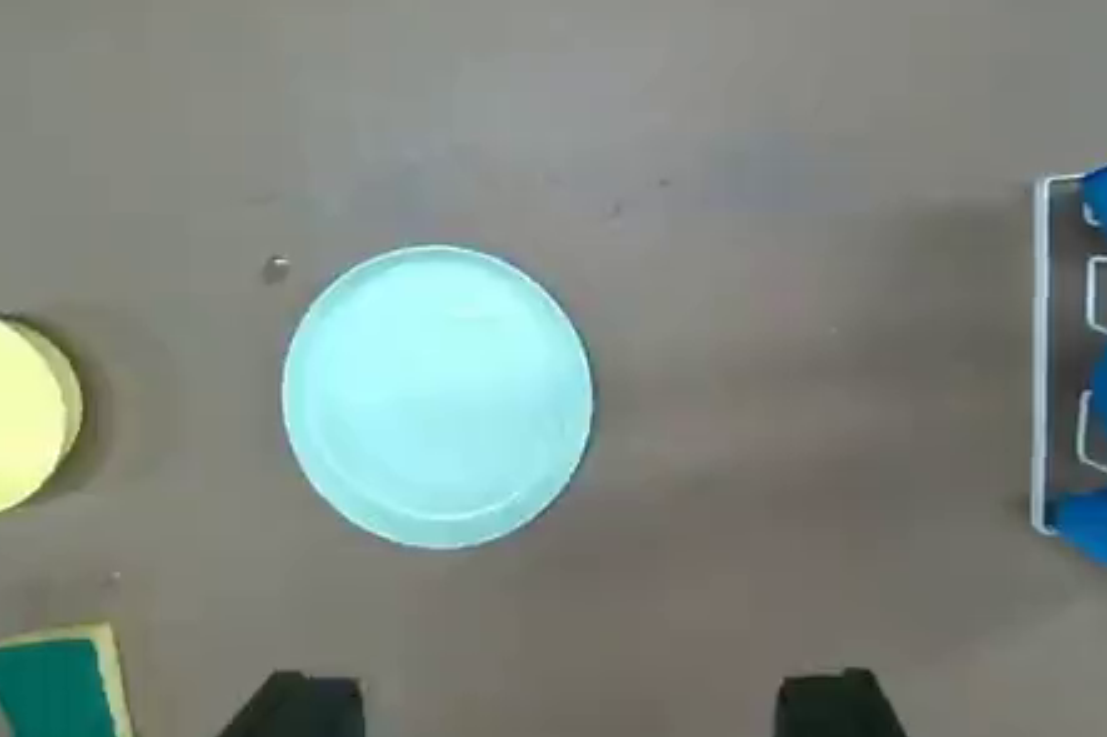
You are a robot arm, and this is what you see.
width across the pale mint IKEA plate near (438,370): 183 millimetres
measured depth of the pale mint IKEA plate near (438,370): 592 millimetres
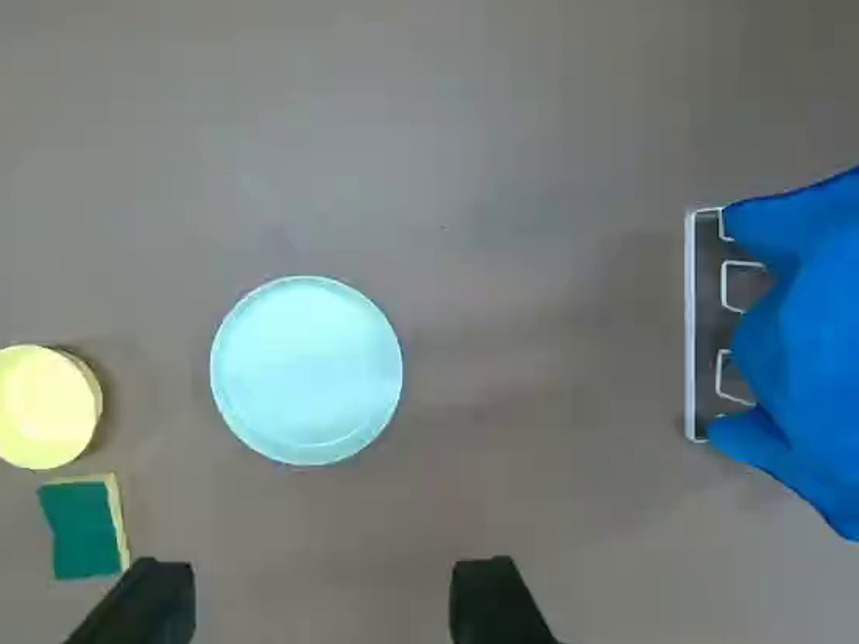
width across the sponge near (81,506): 73 millimetres
measured depth of the sponge near (81,506): 613 millimetres
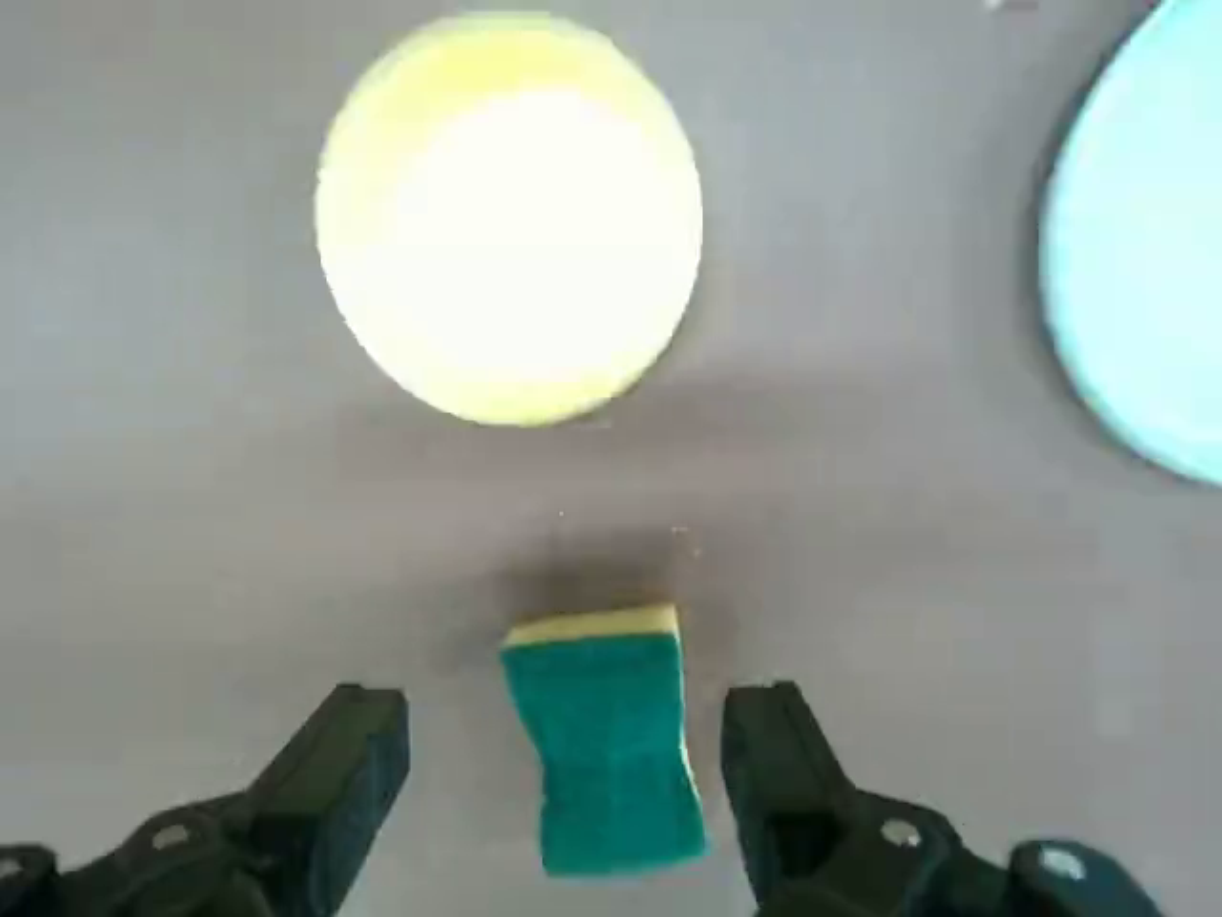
measured depth of the sponge near (596,679): 261 millimetres
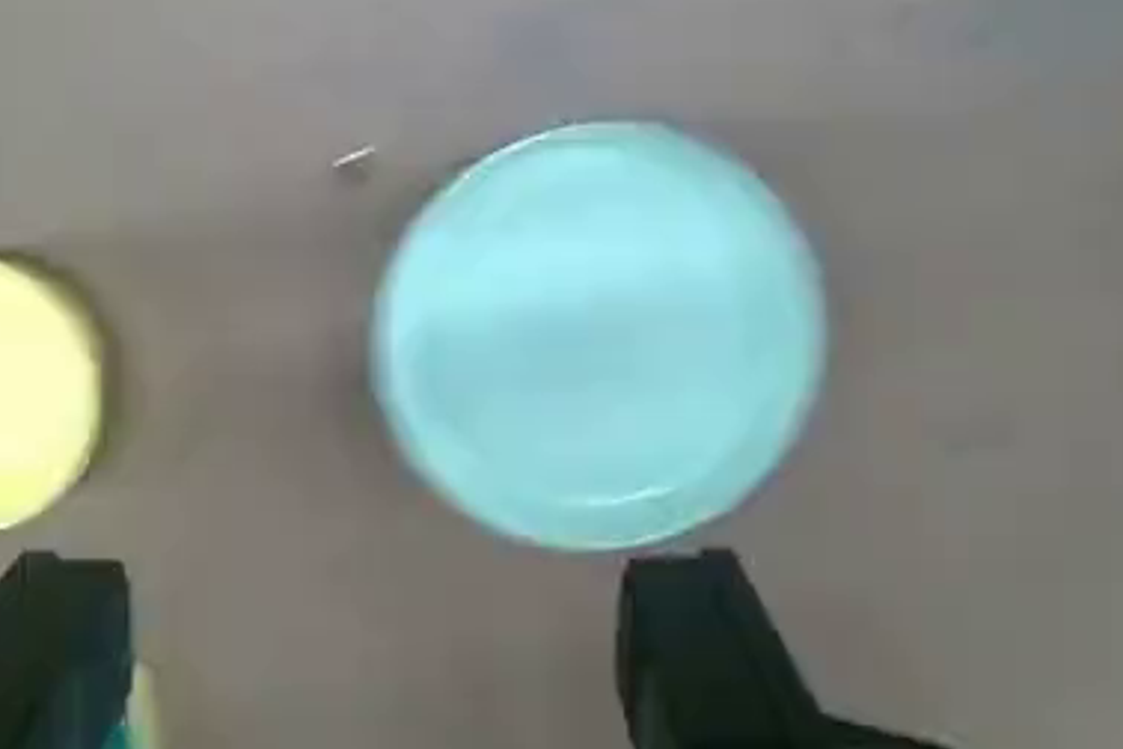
measured depth of the pale mint IKEA plate near (601,334): 498 millimetres
